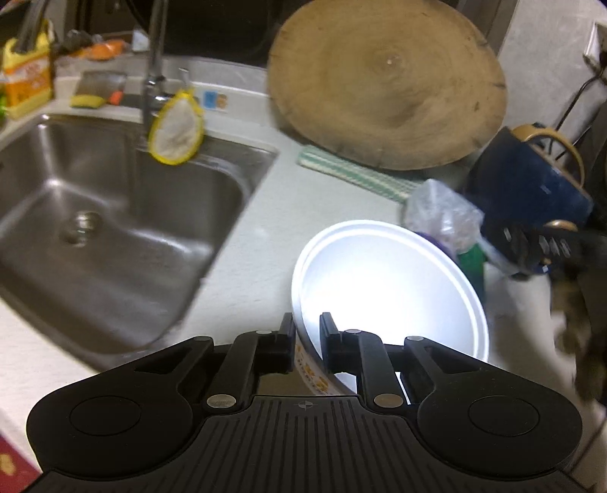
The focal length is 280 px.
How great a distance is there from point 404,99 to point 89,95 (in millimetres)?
661

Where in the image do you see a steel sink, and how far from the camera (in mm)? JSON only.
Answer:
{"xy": [95, 235], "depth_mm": 483}

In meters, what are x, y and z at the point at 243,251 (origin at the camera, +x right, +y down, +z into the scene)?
(-0.059, 0.002, 0.274)

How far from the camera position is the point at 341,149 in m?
0.436

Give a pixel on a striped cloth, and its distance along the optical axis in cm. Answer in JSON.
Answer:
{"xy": [352, 173], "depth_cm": 41.3}

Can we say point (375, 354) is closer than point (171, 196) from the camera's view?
Yes

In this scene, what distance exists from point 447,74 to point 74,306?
0.740 meters

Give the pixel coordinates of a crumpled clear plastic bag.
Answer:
(440, 212)

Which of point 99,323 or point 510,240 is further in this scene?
point 99,323

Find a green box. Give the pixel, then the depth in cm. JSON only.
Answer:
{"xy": [472, 261], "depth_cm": 31.1}

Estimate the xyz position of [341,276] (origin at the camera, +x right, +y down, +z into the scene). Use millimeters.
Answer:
(26, 19, 201)

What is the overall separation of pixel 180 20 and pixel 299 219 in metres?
0.491

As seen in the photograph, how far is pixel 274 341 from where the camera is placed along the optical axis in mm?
103

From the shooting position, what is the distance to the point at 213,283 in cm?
23.9

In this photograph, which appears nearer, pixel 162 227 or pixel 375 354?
pixel 375 354

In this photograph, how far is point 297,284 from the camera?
0.152 metres

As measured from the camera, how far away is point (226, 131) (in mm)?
461

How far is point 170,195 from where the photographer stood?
1.496 feet

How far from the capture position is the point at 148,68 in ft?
1.112

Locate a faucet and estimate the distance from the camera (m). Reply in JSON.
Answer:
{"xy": [151, 76], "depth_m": 0.350}

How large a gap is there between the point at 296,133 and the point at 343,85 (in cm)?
13.5

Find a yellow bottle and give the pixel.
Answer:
(28, 83)

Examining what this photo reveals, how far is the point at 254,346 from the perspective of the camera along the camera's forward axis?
0.092 meters
